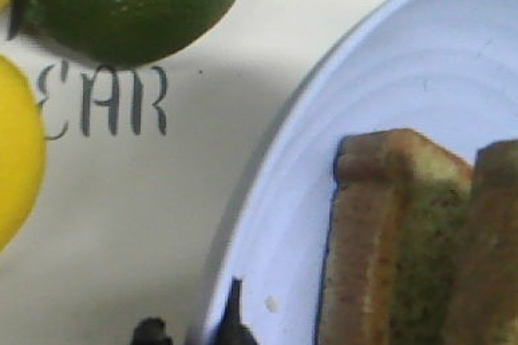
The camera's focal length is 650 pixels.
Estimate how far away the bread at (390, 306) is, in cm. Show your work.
True size ≈ 3.0 cm
Endpoints: (321, 295), (443, 315)
Size in pixels = √((443 - 321)² + (315 - 295)²) = 124 px
Depth = focal length × true size / size in pixels = 650 × 3.0 / 124 = 15.7 cm
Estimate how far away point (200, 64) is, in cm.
29.1
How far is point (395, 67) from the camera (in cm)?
17.6
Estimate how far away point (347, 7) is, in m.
0.36
